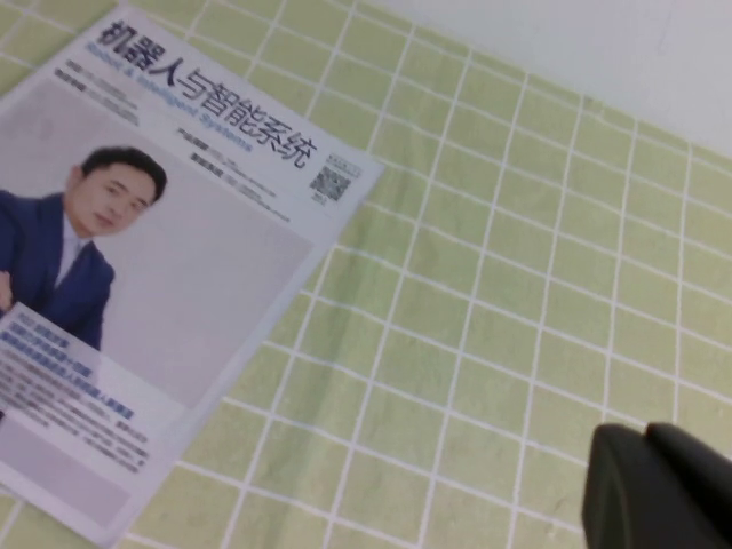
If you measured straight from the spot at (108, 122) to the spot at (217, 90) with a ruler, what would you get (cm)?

~7.4 centimetres

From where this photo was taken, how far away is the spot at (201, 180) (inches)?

Roughly 16.9 inches from the viewpoint.

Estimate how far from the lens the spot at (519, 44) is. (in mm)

About 529 millimetres from the camera.

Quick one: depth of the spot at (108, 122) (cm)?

43.0 centimetres from the camera.

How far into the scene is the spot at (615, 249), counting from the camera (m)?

The spot at (615, 249) sits about 0.490 metres away.

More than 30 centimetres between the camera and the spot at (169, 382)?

yep

